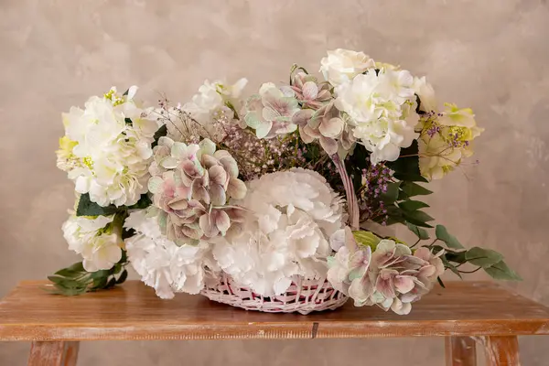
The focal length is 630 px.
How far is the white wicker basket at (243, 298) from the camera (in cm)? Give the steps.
Edge pixels: (201, 291), (347, 297)
True size ≈ 25.3 cm
Size in pixels = √((347 − 201)² + (297 − 291)²) = 146 px
Depth = focal length × true size ÷ size in pixels = 630 × 25.3 ÷ 146 = 109.2 cm
